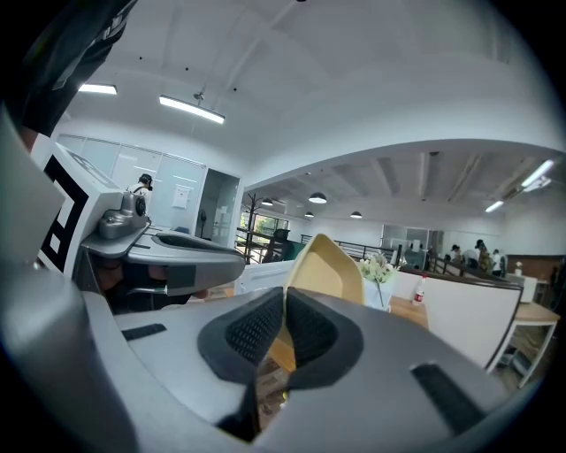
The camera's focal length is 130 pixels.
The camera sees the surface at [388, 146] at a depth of 1.0 m.
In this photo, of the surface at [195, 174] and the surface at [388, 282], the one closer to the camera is the surface at [388, 282].
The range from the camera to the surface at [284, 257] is 1.8 m.
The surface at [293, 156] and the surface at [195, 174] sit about 2.3 m from each other.
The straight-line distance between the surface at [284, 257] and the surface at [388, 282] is 1.5 m.
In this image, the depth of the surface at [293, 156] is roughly 2.2 m.
